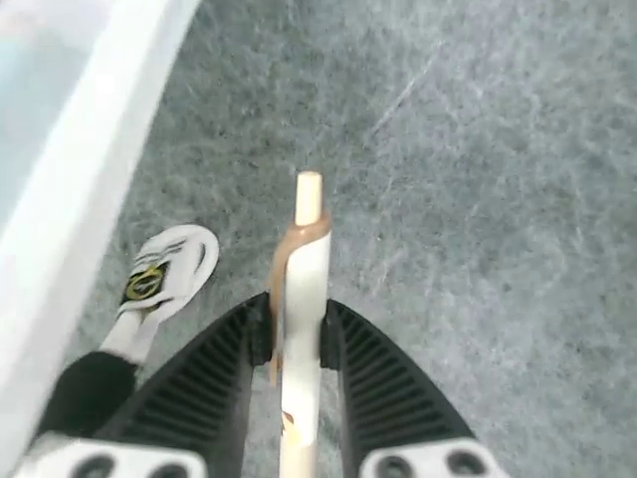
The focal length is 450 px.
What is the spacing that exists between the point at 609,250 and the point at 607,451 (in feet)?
0.32

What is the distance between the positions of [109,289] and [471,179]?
0.17 metres

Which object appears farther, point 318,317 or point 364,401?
point 318,317

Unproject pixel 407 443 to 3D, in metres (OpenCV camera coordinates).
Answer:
(0.014, 0.037, 0.082)

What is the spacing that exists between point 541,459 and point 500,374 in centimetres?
5.0

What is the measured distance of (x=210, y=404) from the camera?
0.09 meters

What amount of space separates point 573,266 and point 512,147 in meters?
0.06

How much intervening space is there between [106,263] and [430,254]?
14.5 centimetres

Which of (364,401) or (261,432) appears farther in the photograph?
(261,432)

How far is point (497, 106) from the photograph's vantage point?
191 millimetres

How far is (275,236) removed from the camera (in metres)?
0.20

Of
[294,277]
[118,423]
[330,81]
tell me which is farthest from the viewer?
[330,81]

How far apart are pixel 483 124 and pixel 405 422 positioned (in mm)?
143

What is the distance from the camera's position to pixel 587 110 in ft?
0.64

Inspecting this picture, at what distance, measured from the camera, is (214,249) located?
196 millimetres

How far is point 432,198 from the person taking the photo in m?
0.19

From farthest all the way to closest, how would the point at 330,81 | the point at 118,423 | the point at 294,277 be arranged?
the point at 330,81 > the point at 294,277 > the point at 118,423

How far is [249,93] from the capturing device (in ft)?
0.61

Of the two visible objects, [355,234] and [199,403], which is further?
[355,234]

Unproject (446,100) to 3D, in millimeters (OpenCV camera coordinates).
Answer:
(49, -59, 189)

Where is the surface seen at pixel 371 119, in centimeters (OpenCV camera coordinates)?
(1.8, -5.0, 18.8)

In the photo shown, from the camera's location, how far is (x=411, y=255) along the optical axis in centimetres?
19.8

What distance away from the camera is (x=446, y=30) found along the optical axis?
0.19 meters
